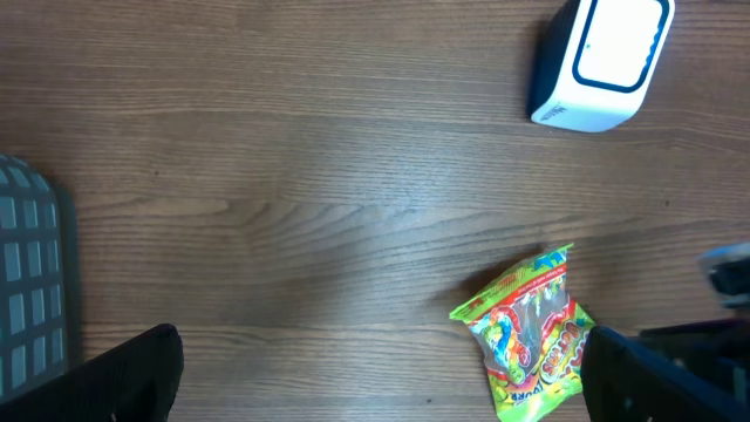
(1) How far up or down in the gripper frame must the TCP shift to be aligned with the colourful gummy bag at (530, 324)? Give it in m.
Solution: Go 0.18 m down.
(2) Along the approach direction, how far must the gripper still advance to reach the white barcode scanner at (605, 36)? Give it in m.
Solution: 0.30 m more.
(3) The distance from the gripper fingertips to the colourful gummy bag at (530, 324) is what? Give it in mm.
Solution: Around 309 mm, I'd say.
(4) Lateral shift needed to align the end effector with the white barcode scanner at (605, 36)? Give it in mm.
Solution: Just about 205 mm right.
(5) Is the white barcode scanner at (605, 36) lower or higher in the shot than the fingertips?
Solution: In the shot, the white barcode scanner at (605, 36) appears higher than the fingertips.
